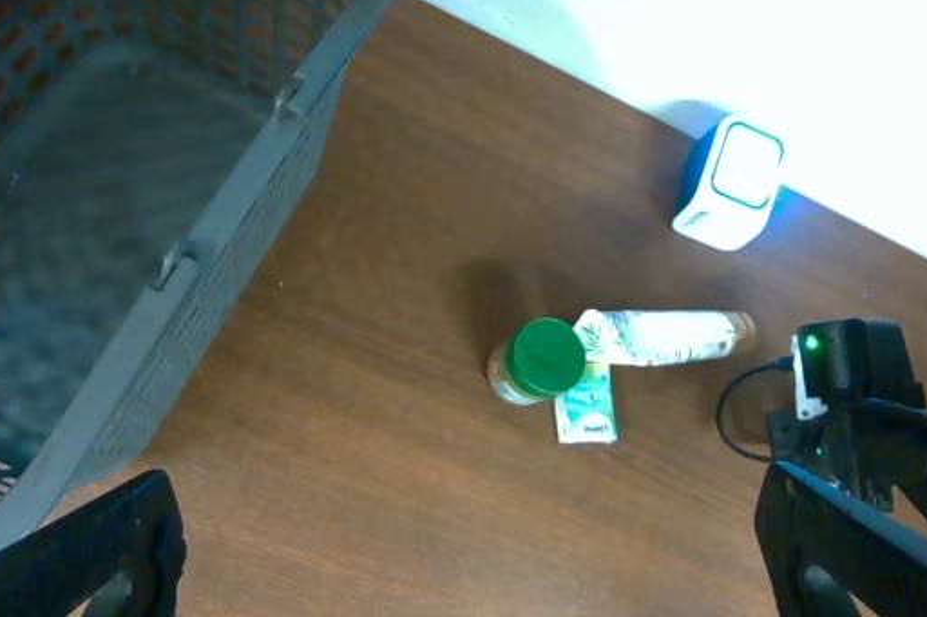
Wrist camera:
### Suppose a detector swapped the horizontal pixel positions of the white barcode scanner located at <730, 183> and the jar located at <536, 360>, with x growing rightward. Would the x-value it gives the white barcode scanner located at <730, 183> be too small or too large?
Too small

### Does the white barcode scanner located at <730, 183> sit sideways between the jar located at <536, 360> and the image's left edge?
No

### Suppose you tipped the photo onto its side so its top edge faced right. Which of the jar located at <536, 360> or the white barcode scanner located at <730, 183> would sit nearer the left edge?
The jar

